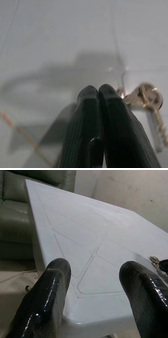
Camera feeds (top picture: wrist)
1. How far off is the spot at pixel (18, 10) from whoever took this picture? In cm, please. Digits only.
17.2
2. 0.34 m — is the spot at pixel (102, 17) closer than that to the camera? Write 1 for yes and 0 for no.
1
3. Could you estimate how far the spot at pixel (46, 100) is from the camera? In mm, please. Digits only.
118
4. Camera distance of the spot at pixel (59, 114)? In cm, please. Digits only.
11.3
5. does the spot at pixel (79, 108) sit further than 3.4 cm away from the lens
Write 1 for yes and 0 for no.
1
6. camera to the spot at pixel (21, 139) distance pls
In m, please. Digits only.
0.104
